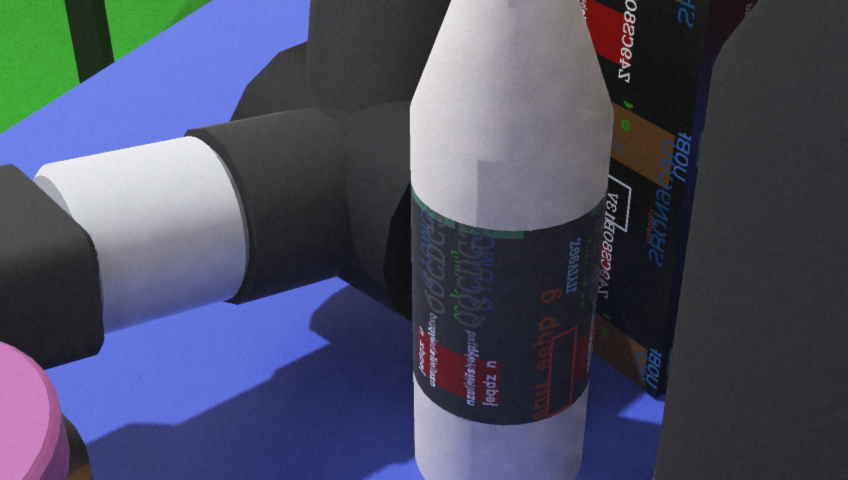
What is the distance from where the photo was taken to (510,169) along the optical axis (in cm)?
33.2

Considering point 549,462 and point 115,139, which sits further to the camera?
point 115,139

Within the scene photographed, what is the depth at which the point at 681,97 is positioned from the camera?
387mm

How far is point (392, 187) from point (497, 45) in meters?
0.088

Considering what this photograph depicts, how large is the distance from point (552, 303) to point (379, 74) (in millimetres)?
109

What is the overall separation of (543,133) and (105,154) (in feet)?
0.485

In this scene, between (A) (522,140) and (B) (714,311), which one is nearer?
(B) (714,311)

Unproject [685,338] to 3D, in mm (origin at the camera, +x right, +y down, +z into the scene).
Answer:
(38, 14, 176)

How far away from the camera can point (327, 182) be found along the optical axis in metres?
0.406

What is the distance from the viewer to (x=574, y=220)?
348mm

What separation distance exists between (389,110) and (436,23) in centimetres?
3.4

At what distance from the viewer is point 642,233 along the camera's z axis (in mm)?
426

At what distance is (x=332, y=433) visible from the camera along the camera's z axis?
17.34 inches

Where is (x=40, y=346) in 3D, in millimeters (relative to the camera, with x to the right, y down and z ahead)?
(-112, 31, 352)

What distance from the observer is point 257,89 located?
1.453ft

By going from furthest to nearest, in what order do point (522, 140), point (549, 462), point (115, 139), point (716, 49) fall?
1. point (115, 139)
2. point (549, 462)
3. point (716, 49)
4. point (522, 140)

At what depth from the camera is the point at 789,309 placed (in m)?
0.145

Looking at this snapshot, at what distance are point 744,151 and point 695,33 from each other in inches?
9.30

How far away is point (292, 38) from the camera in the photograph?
721 millimetres

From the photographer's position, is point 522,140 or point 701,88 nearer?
point 522,140

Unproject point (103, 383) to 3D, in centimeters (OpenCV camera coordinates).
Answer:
(-12.4, 5.5, 46.4)

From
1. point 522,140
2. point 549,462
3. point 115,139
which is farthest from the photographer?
point 115,139

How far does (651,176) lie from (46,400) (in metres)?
0.228
